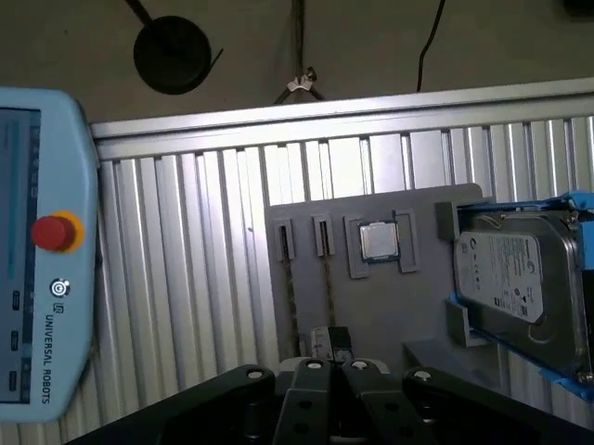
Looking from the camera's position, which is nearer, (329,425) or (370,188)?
(329,425)

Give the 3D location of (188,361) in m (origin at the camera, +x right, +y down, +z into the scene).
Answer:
(-0.106, 0.131, 0.355)

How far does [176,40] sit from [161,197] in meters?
0.99

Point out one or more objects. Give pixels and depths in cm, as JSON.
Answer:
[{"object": "thin dark-green ram stick", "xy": [327, 292], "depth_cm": 34.7}, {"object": "teach pendant", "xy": [46, 241], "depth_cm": 29.9}, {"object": "grey holder", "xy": [418, 316], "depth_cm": 34.8}]

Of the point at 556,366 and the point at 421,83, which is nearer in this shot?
the point at 556,366

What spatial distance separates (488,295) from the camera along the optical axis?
0.29 meters

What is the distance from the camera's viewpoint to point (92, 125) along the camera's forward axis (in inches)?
13.68

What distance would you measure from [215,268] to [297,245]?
8.2cm

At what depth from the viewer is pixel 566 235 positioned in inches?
8.05

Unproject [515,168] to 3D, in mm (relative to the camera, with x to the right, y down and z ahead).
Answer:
(212, -57, 353)

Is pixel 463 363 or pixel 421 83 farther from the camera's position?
pixel 421 83

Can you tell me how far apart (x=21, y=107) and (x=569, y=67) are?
145.6 cm

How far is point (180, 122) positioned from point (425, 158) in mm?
237

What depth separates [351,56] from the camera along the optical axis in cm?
115.5

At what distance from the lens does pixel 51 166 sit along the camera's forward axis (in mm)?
317

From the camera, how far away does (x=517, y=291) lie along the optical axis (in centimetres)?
25.1

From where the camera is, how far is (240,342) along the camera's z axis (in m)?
0.35

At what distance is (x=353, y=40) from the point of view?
1.16 meters
